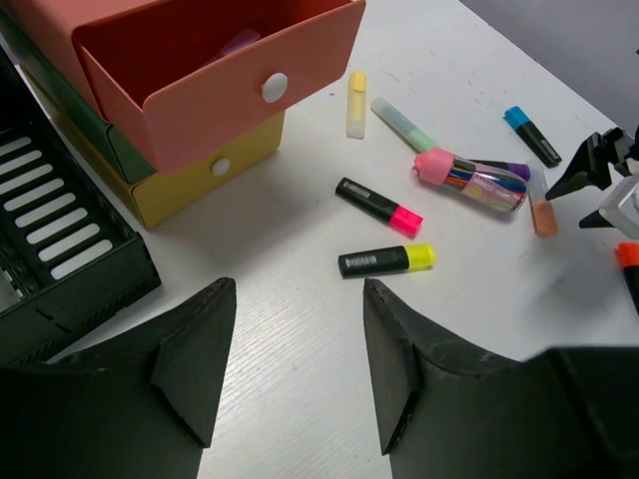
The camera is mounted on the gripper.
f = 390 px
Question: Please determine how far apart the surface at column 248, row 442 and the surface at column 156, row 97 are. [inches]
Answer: around 10.7 in

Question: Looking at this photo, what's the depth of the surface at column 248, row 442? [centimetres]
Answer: around 32.5 cm

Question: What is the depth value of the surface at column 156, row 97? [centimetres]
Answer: around 20.5 cm

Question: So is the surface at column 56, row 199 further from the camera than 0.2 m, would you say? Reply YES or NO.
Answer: YES

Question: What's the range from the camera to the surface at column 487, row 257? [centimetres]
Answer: around 45.5 cm

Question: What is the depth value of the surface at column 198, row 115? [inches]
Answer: around 9.4 in

